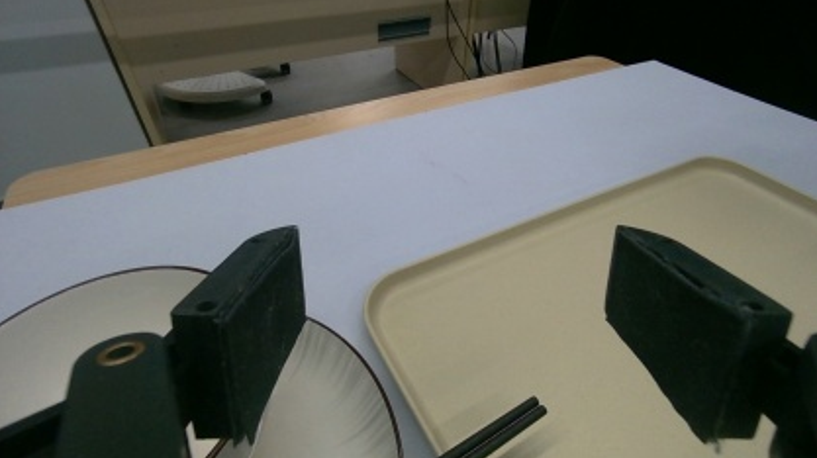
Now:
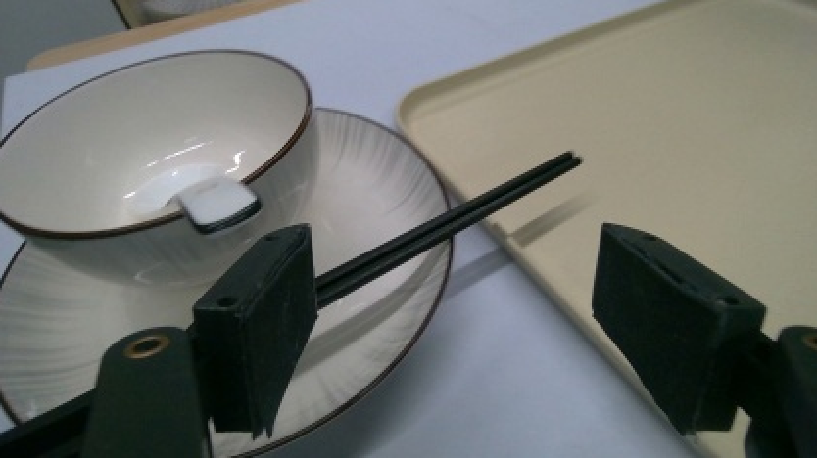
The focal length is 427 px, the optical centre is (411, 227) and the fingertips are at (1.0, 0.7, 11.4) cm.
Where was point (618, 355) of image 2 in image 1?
out of view
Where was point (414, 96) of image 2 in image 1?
[387, 283]
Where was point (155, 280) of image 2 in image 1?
out of view
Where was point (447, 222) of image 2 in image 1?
out of view
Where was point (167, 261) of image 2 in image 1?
out of view
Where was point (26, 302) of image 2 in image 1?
out of view
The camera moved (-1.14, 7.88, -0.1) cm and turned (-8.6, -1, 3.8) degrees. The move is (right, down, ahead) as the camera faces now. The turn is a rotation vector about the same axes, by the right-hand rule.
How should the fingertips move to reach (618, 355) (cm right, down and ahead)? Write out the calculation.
Match in image 1: out of view, so can't triangulate
Estimated depth ~ 16.2 cm
Right of the camera = (x - centre x) * depth / focal length = (618 - 411) * 16.2 / 427 = 7.9 cm
Down from the camera = (y - centre y) * depth / focal length = (355 - 227) * 16.2 / 427 = 4.9 cm
From the fingertips = (right, down, depth) - fingertips = (7.9, 4.9, 16.2) - (1.0, 0.7, 11.4) = (6.9, 4.2, 4.8) cm
Between the fingers? no
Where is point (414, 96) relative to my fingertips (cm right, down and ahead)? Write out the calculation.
Match in image 1: (387, 283)
Lens distortion: small
Corrected for the turn = (387, 283) rotated by (8.6, 1, -3.8) degrees = (396, 220)
Parallax in y = 220 - 96 = 124 px
Pixels from centre = 220 - 227 = -7 px
Depth = (focal length * move down - pixels from centre * move ahead) / parallax = (427 * 7.88 - (-7) * (-0.1)) / 124 = (3364.76 - 0.7) / 124 = 3364.06 / 124 = 27.1 cm
Right of the camera = (x - centre x) * depth / focal length = (414 - 411) * 27.1 / 427 = 0.2 cm
Down from the camera = (y - centre y) * depth / focal length = (96 - 227) * 27.1 / 427 = -8.3 cm
From the fingertips = (right, down, depth) - fingertips = (0.2, -8.3, 27.1) - (1.0, 0.7, 11.4) = (-0.8, -9.0, 15.7) cm
Between the fingers? no
